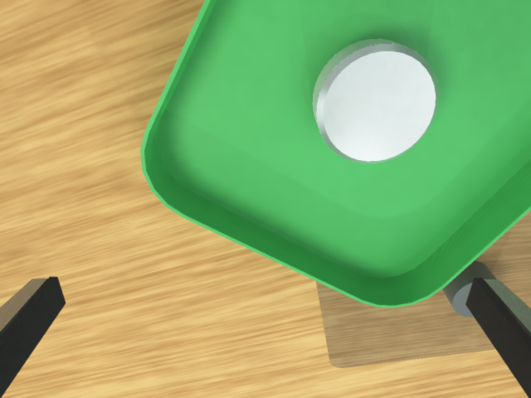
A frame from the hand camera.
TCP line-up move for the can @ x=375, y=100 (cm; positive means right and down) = 7.5, -0.2
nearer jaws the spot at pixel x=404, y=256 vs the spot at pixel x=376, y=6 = spot at pixel x=376, y=6
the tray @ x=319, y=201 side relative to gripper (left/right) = right
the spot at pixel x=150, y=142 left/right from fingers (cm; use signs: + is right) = -8.9
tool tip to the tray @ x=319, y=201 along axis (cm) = 23.1
